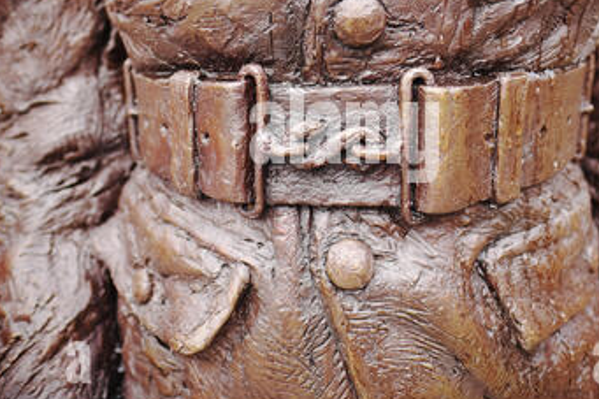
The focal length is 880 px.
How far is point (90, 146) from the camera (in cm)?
78.7
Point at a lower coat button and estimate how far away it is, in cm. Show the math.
Position in the image: (350, 264)
Edge pixels: (345, 239), (357, 289)
Size in the image = √((357 − 345)² + (289 − 239)²) = 51 px
True size ≈ 3.7 cm
Distance = focal length × true size / size in the image = 880 × 3.7 / 51 = 63.8 cm
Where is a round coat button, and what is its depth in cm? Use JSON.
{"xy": [359, 20], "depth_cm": 60.7}
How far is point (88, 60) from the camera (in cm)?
78.4
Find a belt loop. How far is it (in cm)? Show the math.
Position in the image: (410, 134)
Edge pixels: (406, 222), (413, 69)
Size in the image = √((413 − 406)² + (222 − 69)²) = 153 px
True size ≈ 10.7 cm
Distance = focal length × true size / size in the image = 880 × 10.7 / 153 = 61.5 cm
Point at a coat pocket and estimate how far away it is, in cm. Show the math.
Position in the image: (173, 280)
Edge pixels: (116, 220), (220, 329)
Size in the image = √((220 − 116)² + (329 − 220)²) = 151 px
True size ≈ 11.7 cm
Distance = focal length × true size / size in the image = 880 × 11.7 / 151 = 68.2 cm
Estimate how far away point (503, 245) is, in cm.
66.4
